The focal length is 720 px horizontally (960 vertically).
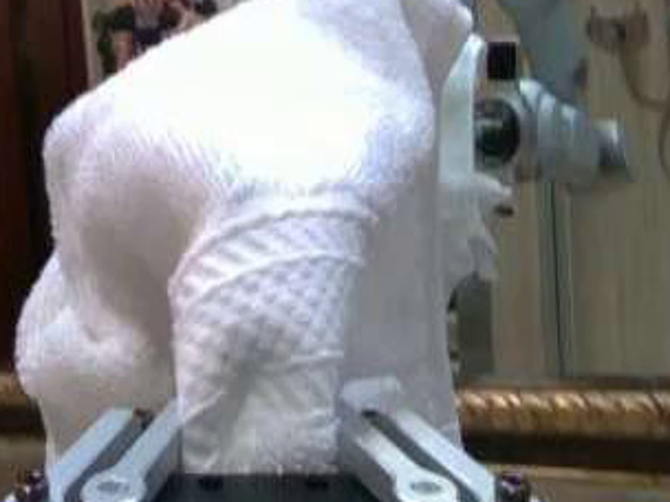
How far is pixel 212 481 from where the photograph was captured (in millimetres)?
153

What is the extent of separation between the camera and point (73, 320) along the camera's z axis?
0.676 feet

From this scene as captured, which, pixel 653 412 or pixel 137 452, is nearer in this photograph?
pixel 137 452

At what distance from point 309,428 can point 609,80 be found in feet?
8.963

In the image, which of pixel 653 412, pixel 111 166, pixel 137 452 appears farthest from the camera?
pixel 653 412

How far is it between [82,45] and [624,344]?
2122 mm

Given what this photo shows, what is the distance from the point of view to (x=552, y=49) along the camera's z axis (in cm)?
117.7

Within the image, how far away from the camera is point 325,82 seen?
193 mm

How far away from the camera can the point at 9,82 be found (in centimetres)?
204.6

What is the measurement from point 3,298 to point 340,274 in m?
2.219

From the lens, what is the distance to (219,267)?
16.5cm

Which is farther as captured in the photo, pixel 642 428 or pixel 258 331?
pixel 642 428

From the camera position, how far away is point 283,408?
16.1 cm

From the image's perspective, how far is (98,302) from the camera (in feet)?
0.662

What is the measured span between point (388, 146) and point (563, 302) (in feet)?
9.206

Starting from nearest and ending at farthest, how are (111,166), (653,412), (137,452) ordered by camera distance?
(137,452)
(111,166)
(653,412)

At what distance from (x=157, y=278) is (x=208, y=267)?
30 millimetres

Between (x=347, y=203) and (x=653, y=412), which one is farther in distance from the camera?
(x=653, y=412)

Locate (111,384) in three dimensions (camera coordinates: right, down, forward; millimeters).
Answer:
(-64, 29, 199)

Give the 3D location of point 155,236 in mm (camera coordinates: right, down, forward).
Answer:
(-48, -3, 185)

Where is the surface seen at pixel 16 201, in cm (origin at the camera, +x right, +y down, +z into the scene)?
(-98.7, -11.2, 209.0)

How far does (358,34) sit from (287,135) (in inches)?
1.47

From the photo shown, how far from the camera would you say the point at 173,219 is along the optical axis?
18.1 cm
